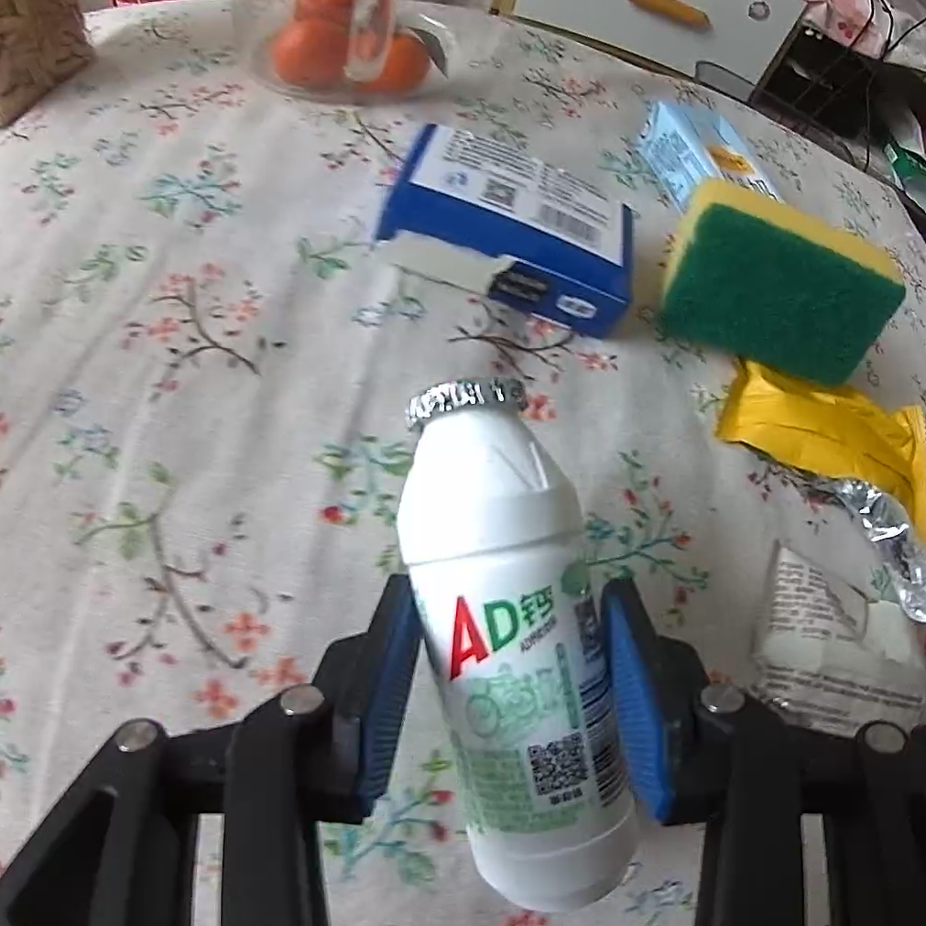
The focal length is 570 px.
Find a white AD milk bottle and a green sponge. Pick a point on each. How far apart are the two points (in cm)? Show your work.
White AD milk bottle: pixel (491, 524), depth ~ 9.9 cm
Green sponge: pixel (766, 284), depth ~ 18.0 cm
Gap across the image ~ 11.9 cm
Depth gap = 18.0 - 9.9 = 8.1 cm
Distance = sqrt(gap across the image**2 + depth gap**2) = sqrt(11.9**2 + 8.1**2) = 14.4 cm
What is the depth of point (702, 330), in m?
0.202
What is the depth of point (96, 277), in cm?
15.7
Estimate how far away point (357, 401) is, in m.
0.164
